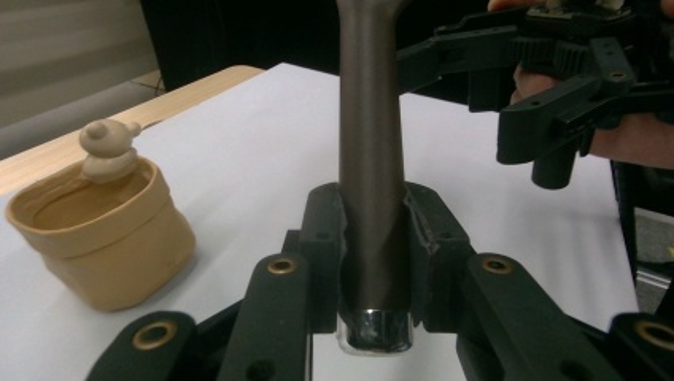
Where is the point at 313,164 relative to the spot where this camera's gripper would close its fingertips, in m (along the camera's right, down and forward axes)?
(-0.034, -0.035, 0.248)

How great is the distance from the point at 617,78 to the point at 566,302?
176mm

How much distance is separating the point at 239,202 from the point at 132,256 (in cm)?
11.5

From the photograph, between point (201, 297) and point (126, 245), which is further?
point (201, 297)

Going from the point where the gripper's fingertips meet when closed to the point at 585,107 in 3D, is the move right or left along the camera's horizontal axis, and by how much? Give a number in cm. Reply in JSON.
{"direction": "right", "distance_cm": 9.2}

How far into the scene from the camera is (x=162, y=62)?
1284mm

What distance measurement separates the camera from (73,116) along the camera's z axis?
4.203 feet

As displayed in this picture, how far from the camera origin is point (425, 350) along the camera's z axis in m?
0.214

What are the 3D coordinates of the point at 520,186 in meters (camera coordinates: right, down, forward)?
(0.188, -0.005, 0.352)

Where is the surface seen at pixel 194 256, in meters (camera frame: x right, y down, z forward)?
(-0.108, 0.050, 0.261)

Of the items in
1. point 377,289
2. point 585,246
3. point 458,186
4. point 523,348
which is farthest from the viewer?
point 458,186

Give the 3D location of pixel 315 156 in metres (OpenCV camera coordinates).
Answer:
(-0.024, -0.037, 0.373)

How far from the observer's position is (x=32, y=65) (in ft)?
3.818

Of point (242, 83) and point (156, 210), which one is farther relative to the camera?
point (242, 83)

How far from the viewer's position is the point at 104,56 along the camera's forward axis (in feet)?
4.396

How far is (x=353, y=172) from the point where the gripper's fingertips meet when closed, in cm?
3.4

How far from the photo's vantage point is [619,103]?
0.140 m

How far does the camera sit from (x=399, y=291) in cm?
7.7

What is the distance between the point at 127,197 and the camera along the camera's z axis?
0.777 feet

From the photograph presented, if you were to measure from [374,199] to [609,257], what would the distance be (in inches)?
11.86

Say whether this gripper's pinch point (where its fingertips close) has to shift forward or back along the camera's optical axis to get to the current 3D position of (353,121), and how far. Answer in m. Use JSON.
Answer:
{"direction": "back", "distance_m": 0.029}

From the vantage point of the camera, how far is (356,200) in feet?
0.263

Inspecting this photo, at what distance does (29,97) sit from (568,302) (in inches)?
63.15

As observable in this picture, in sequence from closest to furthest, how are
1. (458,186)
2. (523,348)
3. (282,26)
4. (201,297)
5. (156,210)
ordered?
(523,348)
(156,210)
(201,297)
(458,186)
(282,26)

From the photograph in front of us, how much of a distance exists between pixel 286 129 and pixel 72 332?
0.279 metres

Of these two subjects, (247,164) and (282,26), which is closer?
(247,164)

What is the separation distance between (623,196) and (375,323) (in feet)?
1.216
